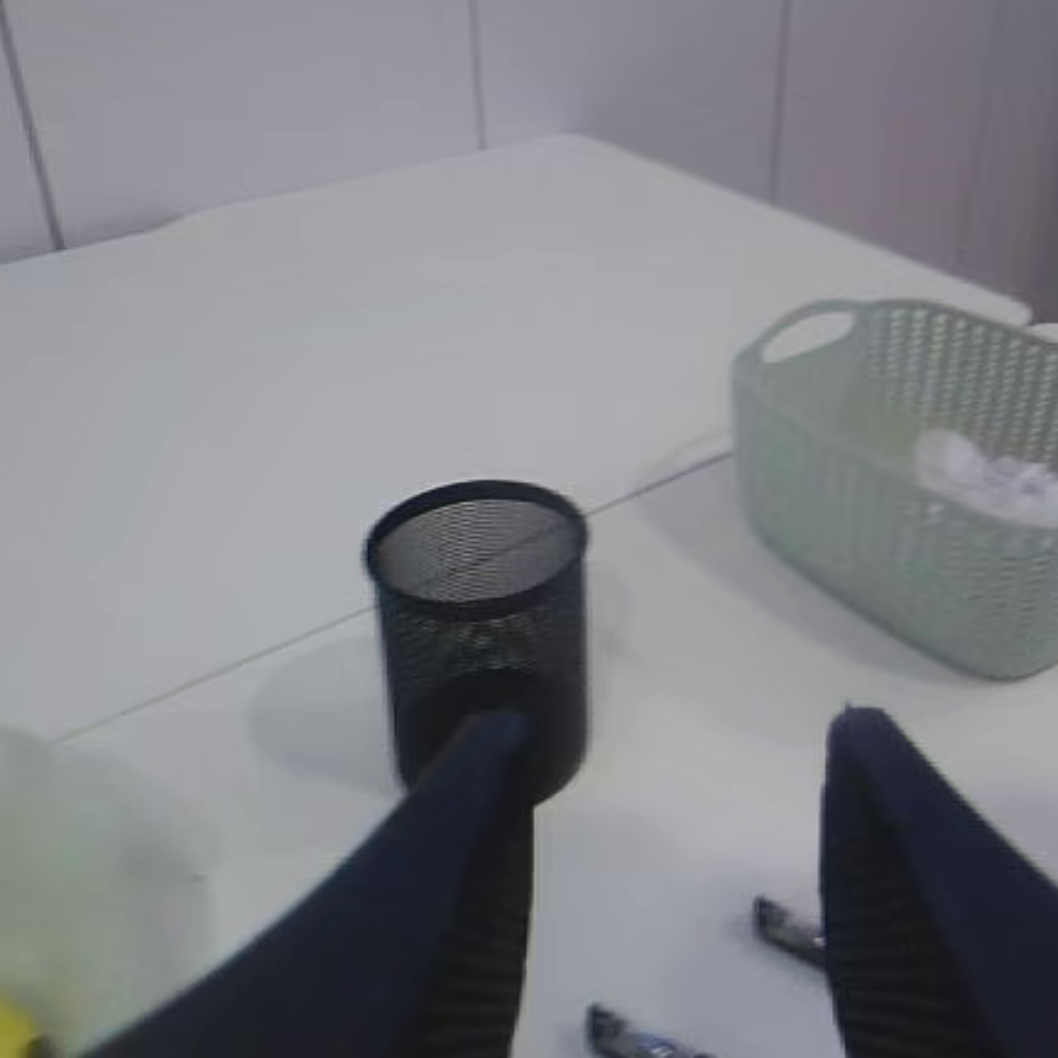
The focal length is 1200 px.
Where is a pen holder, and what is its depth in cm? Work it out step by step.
Location: (471, 562)
Opposite edges: (383, 640), (584, 640)
Size in the image = 584 - 383 = 201 px
Actual size: about 7.4 cm
Depth = focal length * actual size / size in the image = 1200 * 7.4 / 201 = 44.2 cm
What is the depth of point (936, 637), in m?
0.53
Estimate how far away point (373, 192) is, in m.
1.08
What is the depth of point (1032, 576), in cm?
48.3
